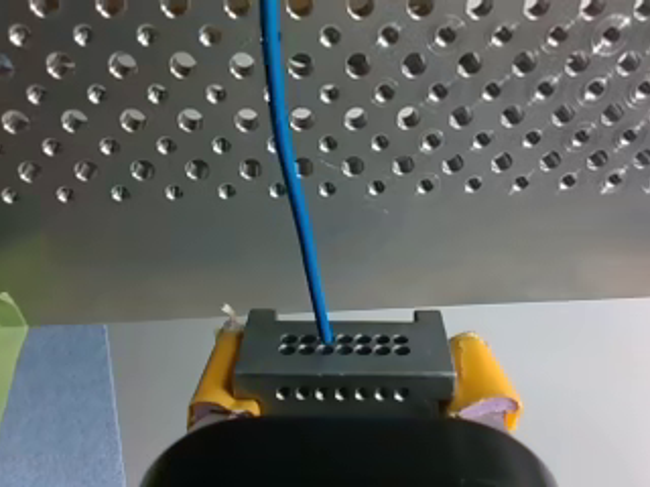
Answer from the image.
Q: How far is it from the surface at x=545, y=248 over to the surface at x=80, y=80?
A: 20.2cm.
Q: How far is it from the surface at x=313, y=437 over to the surface at x=234, y=37?
A: 16.1cm.
Q: How far is it from the surface at x=486, y=126 over to the surface at x=43, y=270?
A: 19.0cm.
Q: Compare the surface at x=234, y=37 with the surface at x=43, y=270: which one is closer to the camera?
A: The surface at x=234, y=37.
Q: Guess how far the surface at x=212, y=185 is from the lens.
A: 24.2cm.
